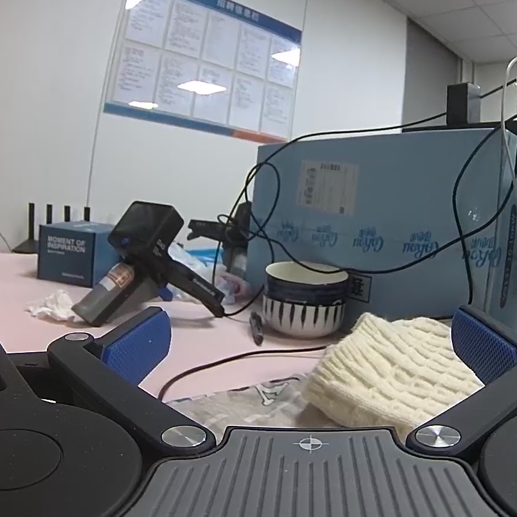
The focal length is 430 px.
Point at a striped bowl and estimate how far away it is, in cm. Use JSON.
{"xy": [306, 299], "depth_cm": 51.7}
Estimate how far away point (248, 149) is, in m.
2.464
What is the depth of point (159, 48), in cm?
203.5
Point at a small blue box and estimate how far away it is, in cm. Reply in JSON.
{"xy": [68, 252], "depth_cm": 61.5}
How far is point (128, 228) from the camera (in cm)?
51.2
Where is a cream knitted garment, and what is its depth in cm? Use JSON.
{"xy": [393, 368], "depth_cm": 29.9}
